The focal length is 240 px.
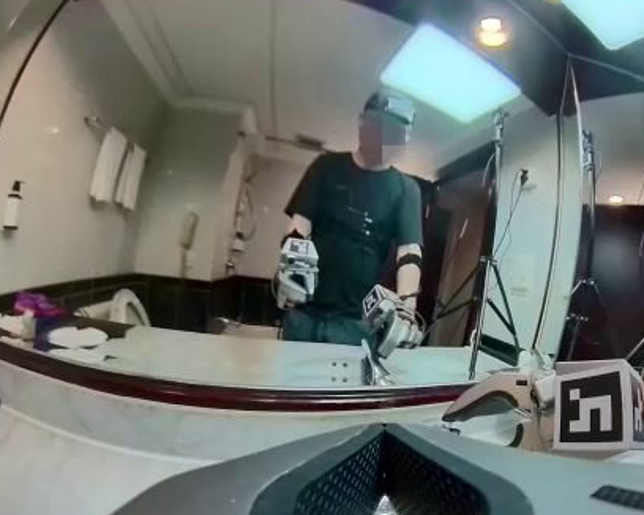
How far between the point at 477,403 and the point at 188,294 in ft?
6.060

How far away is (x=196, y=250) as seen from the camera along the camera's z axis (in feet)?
5.392

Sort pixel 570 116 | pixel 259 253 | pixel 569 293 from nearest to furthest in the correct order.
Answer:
pixel 569 293 < pixel 570 116 < pixel 259 253

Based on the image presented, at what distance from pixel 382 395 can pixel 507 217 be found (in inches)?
43.52

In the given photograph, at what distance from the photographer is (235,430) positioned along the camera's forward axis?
0.281 metres

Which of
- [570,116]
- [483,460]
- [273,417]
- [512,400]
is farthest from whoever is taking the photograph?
[570,116]

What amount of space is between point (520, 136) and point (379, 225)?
91.8 centimetres

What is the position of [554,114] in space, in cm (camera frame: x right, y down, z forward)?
(100.4, -74.4, 72.8)

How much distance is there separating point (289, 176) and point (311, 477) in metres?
2.515

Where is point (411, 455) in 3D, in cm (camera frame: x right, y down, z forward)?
(3.1, 7.6, 6.7)

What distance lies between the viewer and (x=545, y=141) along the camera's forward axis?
0.778 metres

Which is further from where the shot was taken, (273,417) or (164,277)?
(164,277)

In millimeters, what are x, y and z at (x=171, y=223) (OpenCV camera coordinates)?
(-1031, -255, 1600)

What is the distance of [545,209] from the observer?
0.749 meters

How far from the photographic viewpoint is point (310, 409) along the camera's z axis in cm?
28.7

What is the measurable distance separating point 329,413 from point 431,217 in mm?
2027

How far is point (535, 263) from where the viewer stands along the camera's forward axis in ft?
2.468

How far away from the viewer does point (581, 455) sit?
6.3 centimetres

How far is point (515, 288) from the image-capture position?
2.711 ft

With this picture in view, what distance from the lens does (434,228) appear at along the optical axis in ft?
6.499

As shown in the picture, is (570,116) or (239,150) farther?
(239,150)

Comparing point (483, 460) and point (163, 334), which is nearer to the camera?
point (483, 460)

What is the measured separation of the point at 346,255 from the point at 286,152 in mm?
1782
